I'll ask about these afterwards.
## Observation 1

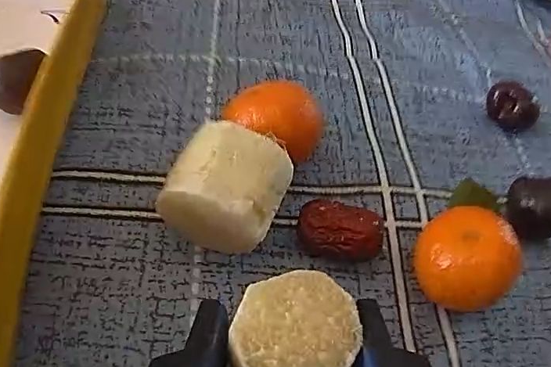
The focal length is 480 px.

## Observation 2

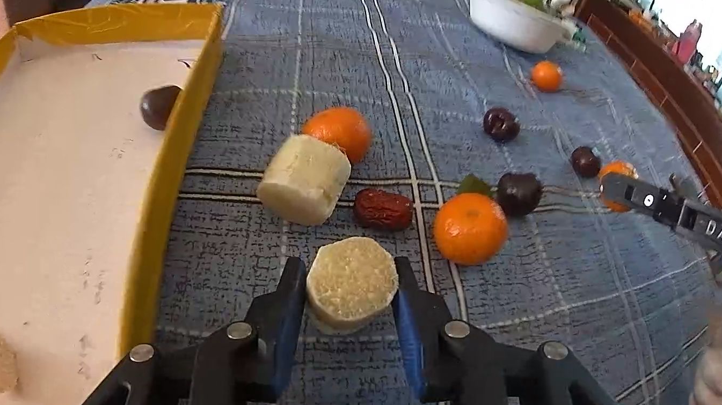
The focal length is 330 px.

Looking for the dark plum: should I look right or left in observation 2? Left
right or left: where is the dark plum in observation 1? Left
